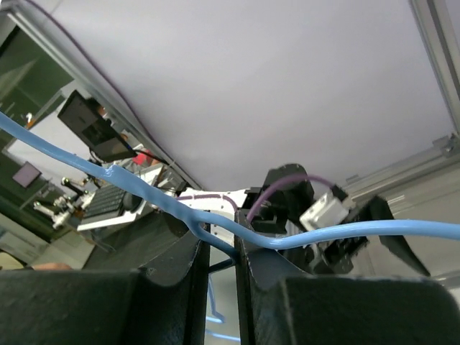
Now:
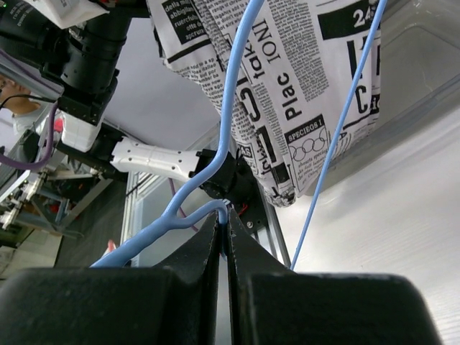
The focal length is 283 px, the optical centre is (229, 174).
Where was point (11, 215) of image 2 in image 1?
[64, 218]
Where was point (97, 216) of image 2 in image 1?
[132, 236]
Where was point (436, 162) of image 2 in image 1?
out of view
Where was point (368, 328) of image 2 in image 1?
on the gripper
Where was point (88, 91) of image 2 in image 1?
moved
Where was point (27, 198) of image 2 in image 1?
[82, 207]
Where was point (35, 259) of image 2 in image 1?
[65, 260]
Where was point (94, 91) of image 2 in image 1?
moved
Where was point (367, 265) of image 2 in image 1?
out of view
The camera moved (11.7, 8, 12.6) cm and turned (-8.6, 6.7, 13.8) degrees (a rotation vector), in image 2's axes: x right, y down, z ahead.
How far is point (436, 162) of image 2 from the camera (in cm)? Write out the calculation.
Same point in image 1: out of view, so can't triangulate
Depth by eye ≈ 40.1 cm
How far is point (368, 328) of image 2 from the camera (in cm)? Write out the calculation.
Same point in image 1: it moves with the camera, so can't triangulate
Depth by eye ≈ 3.0 cm
